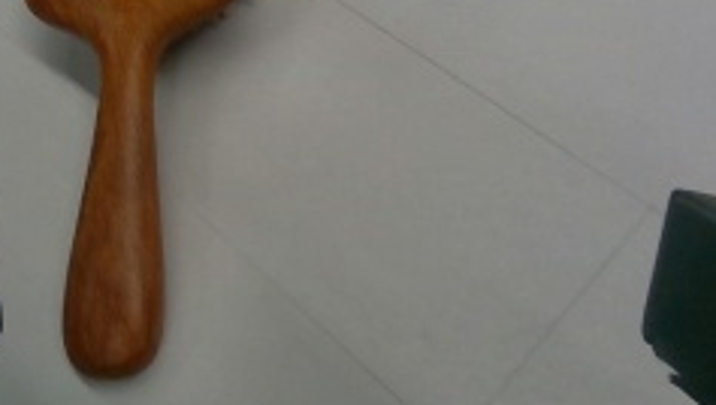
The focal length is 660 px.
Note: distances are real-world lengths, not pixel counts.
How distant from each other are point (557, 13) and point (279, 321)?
14.2 cm

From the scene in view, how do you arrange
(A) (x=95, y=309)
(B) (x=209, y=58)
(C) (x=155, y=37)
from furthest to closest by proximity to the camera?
(B) (x=209, y=58) → (C) (x=155, y=37) → (A) (x=95, y=309)

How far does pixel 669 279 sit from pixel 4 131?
0.215 m

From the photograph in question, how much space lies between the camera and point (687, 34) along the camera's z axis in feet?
0.761

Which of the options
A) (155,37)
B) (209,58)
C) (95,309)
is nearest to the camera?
(95,309)

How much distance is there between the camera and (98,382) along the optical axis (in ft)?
0.625

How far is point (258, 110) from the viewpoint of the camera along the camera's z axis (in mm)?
224

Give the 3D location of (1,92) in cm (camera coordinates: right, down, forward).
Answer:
(-13.4, -4.1, 22.9)

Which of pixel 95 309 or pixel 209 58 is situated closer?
pixel 95 309

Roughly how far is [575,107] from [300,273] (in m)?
0.104

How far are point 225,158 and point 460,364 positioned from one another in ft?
0.320

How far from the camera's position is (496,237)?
0.207m

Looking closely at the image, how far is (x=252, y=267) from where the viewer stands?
0.668 ft

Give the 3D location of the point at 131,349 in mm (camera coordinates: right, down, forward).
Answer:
(-65, 42, 181)

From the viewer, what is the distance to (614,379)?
0.192m

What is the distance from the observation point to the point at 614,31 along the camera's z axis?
233 millimetres

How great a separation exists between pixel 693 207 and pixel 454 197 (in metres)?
0.120

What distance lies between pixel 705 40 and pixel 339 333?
0.503 ft

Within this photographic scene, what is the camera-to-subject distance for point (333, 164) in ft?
0.709

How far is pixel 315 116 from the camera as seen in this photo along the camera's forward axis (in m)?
0.223

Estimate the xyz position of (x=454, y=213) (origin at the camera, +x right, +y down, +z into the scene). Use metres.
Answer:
(0.029, 0.003, 0.210)

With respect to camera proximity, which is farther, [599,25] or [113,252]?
[599,25]

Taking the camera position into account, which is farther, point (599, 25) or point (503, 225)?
point (599, 25)
